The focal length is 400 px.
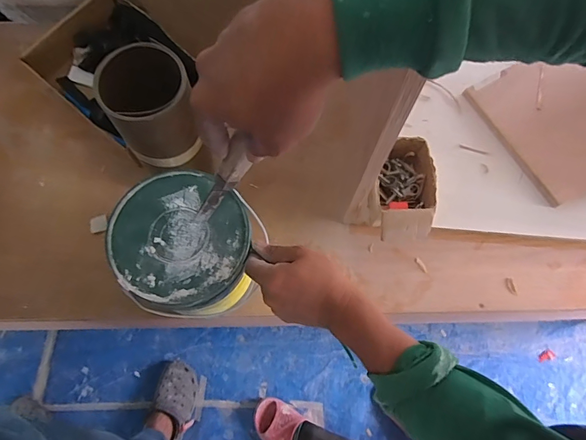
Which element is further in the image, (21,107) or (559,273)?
(21,107)

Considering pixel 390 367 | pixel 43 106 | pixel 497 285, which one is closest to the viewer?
pixel 390 367

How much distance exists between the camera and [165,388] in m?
1.129

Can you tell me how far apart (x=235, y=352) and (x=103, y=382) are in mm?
387

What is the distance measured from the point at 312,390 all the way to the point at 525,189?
0.811 metres

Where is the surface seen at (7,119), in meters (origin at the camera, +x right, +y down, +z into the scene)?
(-0.544, -0.191, 0.769)

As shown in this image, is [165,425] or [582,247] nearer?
[582,247]

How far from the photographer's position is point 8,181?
0.719m

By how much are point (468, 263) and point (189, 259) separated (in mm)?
477

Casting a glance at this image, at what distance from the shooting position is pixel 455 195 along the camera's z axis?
0.709 metres

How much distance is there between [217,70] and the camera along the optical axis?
0.243 m

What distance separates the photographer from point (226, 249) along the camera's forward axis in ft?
1.601

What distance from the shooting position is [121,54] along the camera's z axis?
0.518 meters

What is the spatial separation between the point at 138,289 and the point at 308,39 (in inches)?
14.38

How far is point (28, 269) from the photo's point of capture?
65.5 cm

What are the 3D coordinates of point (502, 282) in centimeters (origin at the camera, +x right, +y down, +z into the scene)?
(35.6, 10.5, 68.5)

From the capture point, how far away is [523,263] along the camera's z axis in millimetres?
697

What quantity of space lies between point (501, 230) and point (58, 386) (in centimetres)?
122.6

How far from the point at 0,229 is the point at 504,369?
1.284 m

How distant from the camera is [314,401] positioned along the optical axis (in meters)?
1.178

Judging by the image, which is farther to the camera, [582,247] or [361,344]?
[582,247]

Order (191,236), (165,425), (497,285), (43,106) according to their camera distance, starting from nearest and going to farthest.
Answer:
(191,236) → (497,285) → (43,106) → (165,425)

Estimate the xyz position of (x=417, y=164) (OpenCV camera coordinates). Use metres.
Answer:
(0.215, -0.095, 0.697)
